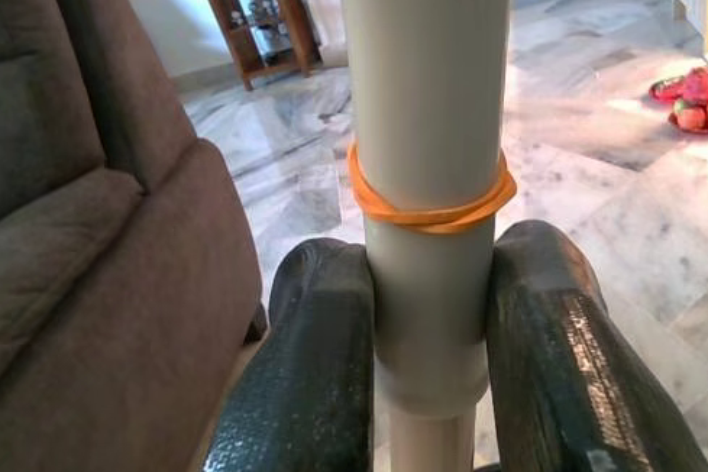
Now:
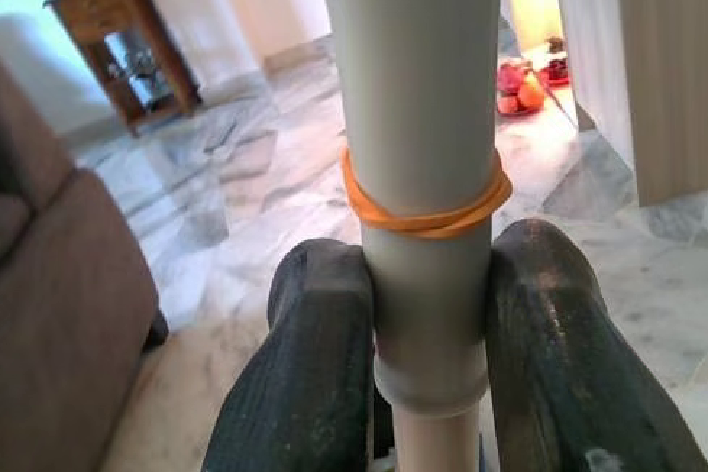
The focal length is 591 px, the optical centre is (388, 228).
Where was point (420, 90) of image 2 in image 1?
moved
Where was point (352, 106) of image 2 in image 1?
moved
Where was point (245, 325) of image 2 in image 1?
hidden
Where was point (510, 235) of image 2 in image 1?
on the gripper
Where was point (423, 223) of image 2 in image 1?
moved
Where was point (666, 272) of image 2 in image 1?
out of view
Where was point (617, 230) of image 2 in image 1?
out of view
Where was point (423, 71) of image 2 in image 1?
moved
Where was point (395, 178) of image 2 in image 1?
moved
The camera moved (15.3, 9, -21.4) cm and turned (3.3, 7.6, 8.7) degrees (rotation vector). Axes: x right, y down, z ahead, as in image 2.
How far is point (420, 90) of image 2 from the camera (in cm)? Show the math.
Same point in image 1: it moved, so can't triangulate
Depth ≈ 6.9 cm
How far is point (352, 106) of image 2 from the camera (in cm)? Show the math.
Same point in image 1: it moved, so can't triangulate
Depth ≈ 7.9 cm
